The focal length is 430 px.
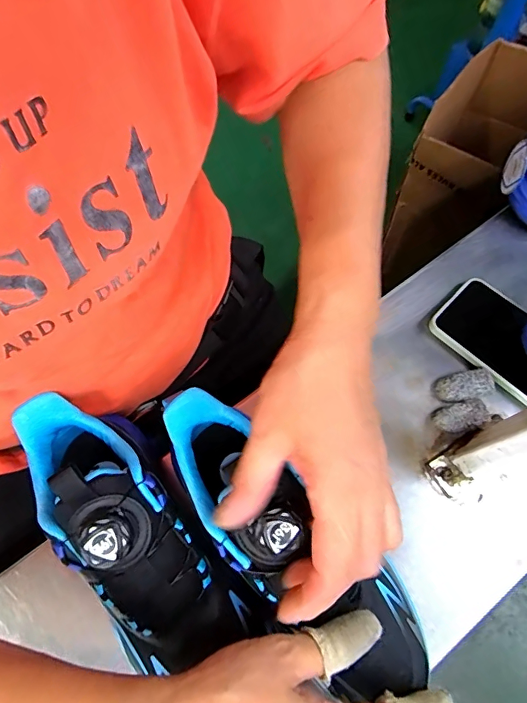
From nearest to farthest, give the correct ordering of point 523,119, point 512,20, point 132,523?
point 132,523, point 523,119, point 512,20

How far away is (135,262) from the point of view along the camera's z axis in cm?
21.5

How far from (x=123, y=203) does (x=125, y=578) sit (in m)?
0.206

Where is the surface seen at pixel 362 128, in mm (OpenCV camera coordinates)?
(55, -124, 241)

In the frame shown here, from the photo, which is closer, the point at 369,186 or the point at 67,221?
the point at 67,221

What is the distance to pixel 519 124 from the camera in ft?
3.314

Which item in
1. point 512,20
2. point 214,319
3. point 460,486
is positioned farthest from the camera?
point 512,20

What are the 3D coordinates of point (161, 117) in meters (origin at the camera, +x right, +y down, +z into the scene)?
(-0.044, -0.100, 0.185)

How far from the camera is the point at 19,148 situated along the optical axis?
14.2cm

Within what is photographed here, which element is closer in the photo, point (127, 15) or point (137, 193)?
point (127, 15)

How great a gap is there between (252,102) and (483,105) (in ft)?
3.428

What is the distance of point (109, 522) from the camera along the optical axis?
0.762 ft

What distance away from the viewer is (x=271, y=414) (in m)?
0.207

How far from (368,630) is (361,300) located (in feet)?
0.598

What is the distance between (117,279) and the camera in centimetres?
21.1

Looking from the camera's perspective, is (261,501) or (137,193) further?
(261,501)

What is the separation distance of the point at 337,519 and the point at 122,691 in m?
0.122

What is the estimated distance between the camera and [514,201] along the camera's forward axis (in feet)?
1.434

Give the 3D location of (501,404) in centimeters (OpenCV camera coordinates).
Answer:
(21.1, 4.7, 38.4)

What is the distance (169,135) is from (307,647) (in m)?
0.262

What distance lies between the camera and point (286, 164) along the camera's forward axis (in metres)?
0.276

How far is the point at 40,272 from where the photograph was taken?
0.173 m

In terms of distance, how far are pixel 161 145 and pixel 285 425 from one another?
13.8 centimetres
